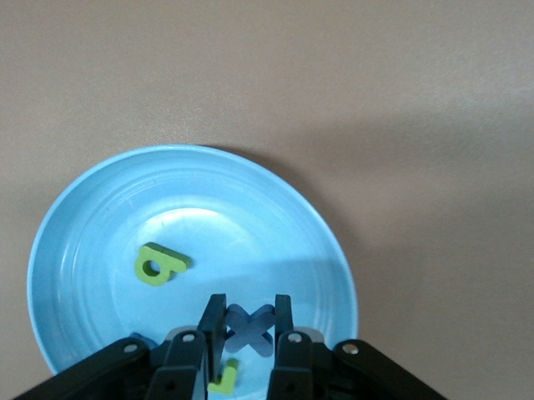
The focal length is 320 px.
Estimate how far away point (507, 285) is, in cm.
19.6
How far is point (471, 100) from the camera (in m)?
0.18
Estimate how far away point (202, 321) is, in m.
0.14
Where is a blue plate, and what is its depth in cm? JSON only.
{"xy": [256, 242], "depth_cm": 20.1}
